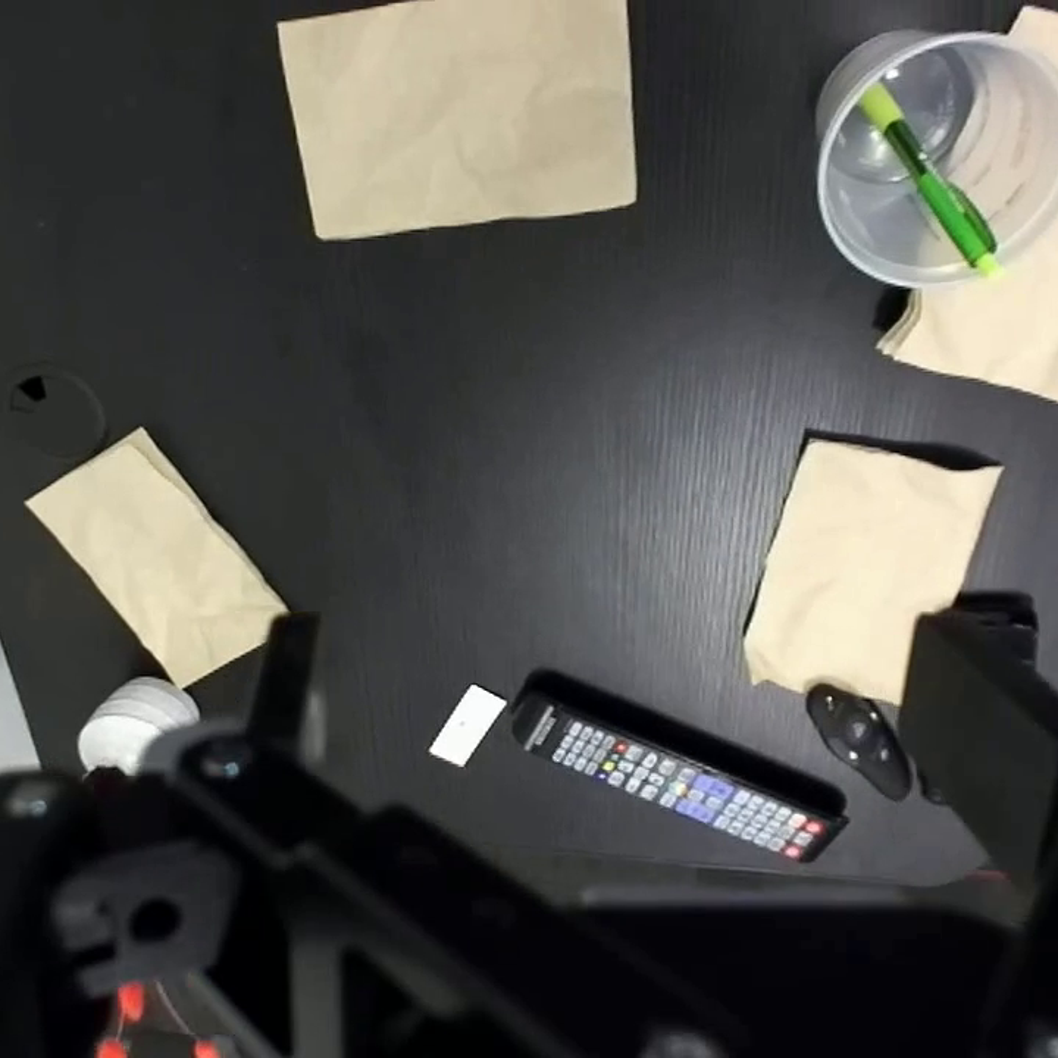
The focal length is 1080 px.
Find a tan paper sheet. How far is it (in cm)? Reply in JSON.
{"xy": [462, 105], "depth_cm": 52.3}
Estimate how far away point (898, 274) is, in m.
0.428
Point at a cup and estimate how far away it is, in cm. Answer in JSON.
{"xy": [983, 97], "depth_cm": 47.0}
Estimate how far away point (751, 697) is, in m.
0.677
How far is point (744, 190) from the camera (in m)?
0.521
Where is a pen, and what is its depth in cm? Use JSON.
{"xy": [958, 218], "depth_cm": 42.1}
